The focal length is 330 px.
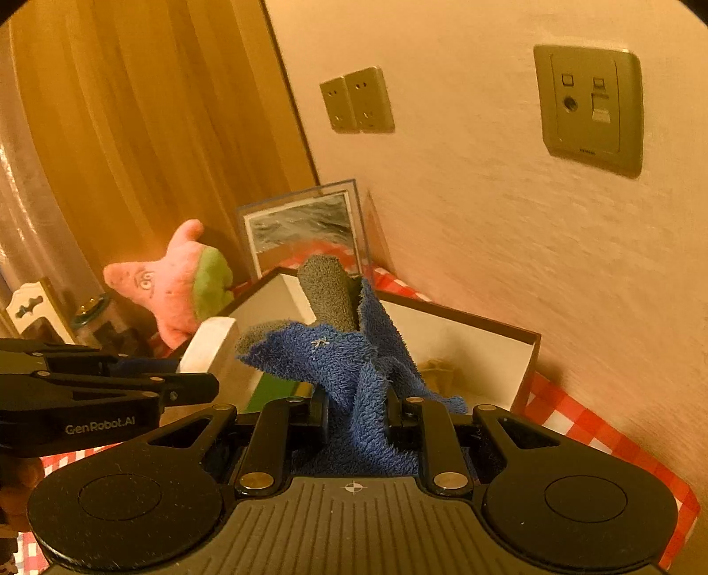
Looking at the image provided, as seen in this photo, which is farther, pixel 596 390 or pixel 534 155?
pixel 596 390

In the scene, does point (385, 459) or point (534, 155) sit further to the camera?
point (534, 155)

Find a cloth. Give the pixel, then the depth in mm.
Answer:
[354, 354], 123 mm

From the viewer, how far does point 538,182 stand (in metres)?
0.236

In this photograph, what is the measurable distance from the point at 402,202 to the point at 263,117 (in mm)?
340

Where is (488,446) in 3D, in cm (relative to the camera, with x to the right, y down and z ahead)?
(3.3, 3.4, 7.1)

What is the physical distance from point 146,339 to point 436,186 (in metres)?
0.569

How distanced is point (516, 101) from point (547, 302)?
0.634ft

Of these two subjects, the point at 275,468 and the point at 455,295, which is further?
the point at 455,295

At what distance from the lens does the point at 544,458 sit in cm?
5.8

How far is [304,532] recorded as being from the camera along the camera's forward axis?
44 millimetres

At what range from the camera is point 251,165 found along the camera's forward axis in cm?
58.2

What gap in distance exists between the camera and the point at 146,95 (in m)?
0.415

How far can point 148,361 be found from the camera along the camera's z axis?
0.646ft

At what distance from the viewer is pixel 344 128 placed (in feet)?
1.513

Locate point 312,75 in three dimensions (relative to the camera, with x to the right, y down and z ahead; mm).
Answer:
(-69, -389, 458)

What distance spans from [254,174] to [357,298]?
543 millimetres

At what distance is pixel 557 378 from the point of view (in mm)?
313
